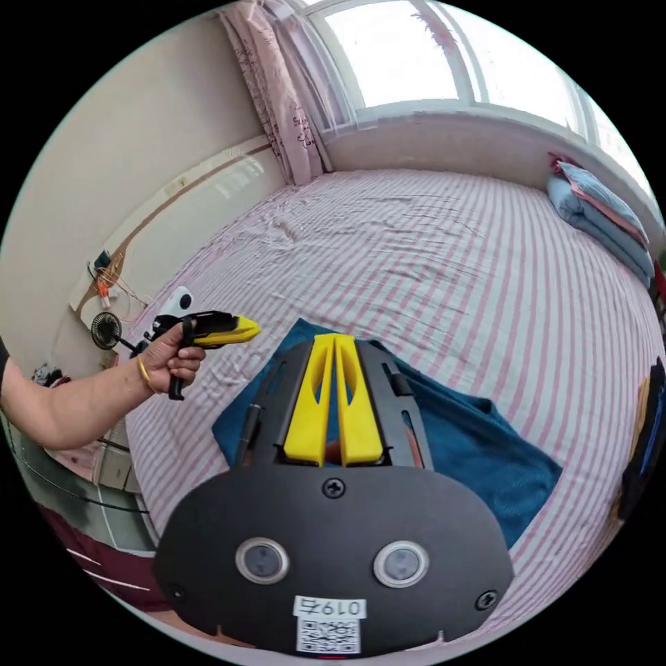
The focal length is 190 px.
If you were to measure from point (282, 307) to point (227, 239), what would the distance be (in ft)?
3.233

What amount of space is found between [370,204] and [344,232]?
0.262 m

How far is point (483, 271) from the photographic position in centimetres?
38.5

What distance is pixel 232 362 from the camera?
50.2cm

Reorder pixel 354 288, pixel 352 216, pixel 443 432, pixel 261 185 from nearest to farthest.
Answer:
1. pixel 443 432
2. pixel 354 288
3. pixel 352 216
4. pixel 261 185

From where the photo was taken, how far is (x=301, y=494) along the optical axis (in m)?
0.042

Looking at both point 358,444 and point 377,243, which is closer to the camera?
point 358,444

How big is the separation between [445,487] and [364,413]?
4.0 centimetres

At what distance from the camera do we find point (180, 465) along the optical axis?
1.207 ft

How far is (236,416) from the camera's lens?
0.375 metres

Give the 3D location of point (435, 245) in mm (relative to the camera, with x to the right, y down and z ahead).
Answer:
(287, -269, 482)

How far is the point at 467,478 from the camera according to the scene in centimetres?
20.2

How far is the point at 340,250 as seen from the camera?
0.611 meters

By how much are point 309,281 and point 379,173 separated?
1.164 metres

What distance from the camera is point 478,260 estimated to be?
0.406 metres

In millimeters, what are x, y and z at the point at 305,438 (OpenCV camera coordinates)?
(-11, 36, 64)

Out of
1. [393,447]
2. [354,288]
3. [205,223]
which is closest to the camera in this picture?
[393,447]

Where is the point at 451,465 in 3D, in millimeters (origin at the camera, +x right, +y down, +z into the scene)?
(172, 188, 223)

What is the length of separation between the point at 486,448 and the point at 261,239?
1155 mm

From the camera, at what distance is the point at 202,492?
3.9cm

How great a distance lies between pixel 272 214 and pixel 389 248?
0.961 meters

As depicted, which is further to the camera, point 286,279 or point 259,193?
point 259,193
